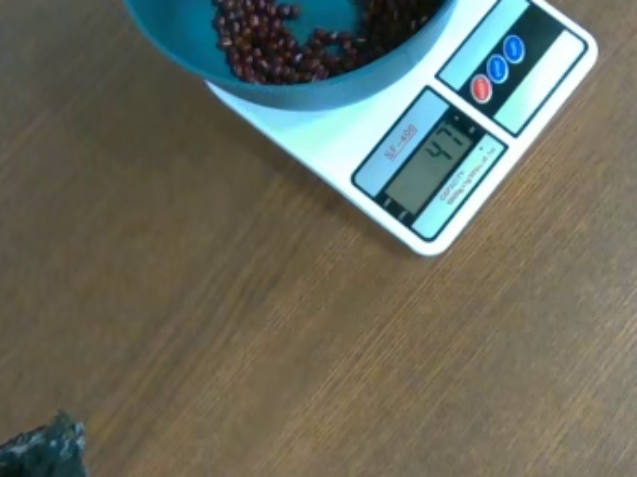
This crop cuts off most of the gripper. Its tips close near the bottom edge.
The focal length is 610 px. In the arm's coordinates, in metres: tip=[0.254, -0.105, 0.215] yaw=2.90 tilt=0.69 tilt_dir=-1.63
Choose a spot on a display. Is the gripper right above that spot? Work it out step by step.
Display: pixel (448, 145)
Spot straight below the gripper: (434, 413)
Gap right in the image ≈ 0.010 m
Gap up in the image ≈ 0.139 m
Image right, in the arm's axes = (cos(yaw), sin(yaw)) = (cos(2.90), sin(2.90)) = (-0.971, 0.239)
Image up, in the arm's axes = (-sin(yaw), cos(yaw)) = (-0.239, -0.971)
Move = gap right × image right + gap up × image up = 0.010 × (-0.971, 0.239) + 0.139 × (-0.239, -0.971) = (-0.043, -0.133) m
Target = tip + move = (0.254, -0.105) + (-0.043, -0.133) = (0.211, -0.238) m
Distance to move = √((-0.043)² + (-0.133)²) = 0.140 m
Lined up (within 0.02 m)? 0.140 ≥ 0.02, so no
